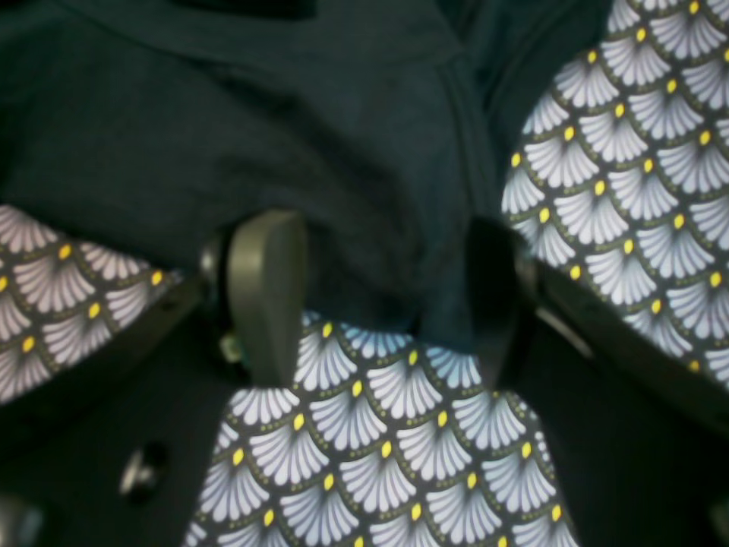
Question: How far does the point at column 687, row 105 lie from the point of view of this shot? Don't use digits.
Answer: seven inches

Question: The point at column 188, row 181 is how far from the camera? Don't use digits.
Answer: seven inches

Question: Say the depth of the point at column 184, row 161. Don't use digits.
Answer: seven inches

